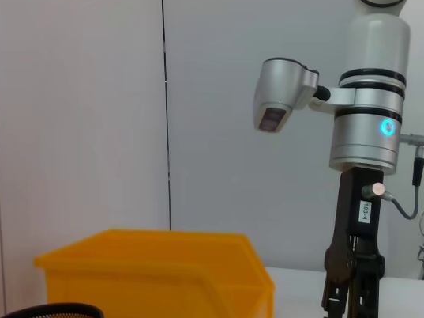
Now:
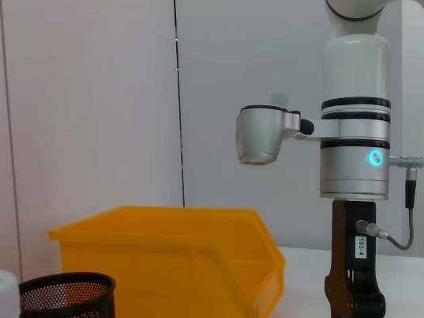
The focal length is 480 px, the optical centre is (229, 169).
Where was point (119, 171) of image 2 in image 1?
[105, 193]
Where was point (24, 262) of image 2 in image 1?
[7, 289]
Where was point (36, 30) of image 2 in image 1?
[22, 54]
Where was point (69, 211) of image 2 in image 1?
[54, 236]
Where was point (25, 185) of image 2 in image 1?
[10, 211]
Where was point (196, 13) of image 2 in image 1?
[182, 34]
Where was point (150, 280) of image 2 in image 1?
[138, 309]
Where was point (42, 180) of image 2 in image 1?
[27, 205]
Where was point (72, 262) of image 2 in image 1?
[58, 290]
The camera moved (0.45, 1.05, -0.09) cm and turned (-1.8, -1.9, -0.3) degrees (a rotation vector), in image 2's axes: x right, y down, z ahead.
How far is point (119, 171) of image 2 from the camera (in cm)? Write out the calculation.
In image 1: (105, 193)
Lens distortion: small
Corrected for the turn = (105, 193) rotated by (1.8, 1.9, 0.3) degrees = (122, 177)
Shift in y = 177 - 171 = 6 px, too small to triangulate
Depth ≈ 74.9 cm
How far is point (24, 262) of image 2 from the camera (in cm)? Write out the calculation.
In image 1: (7, 289)
Lens distortion: small
Corrected for the turn = (7, 289) rotated by (1.8, 1.9, 0.3) degrees = (27, 270)
Shift in y = 270 - 262 = 8 px, too small to triangulate
Depth ≈ 57.7 cm
